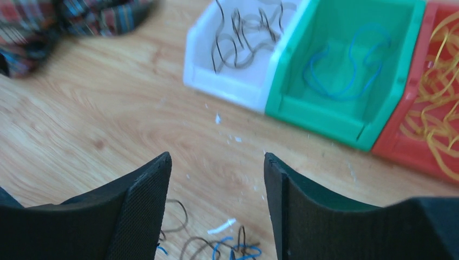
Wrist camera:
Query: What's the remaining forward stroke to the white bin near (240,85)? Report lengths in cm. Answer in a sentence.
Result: The fingertips would draw even with the white bin near (240,85) after a forward move of 14.4 centimetres.
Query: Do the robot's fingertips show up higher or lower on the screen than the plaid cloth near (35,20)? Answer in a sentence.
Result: The robot's fingertips are lower in the picture.
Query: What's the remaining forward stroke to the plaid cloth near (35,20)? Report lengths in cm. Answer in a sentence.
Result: The fingertips would draw even with the plaid cloth near (35,20) after a forward move of 28.9 centimetres.
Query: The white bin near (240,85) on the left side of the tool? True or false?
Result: False.
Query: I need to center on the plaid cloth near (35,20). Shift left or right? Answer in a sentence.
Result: Compared with the jaws, the plaid cloth near (35,20) is off to the left.
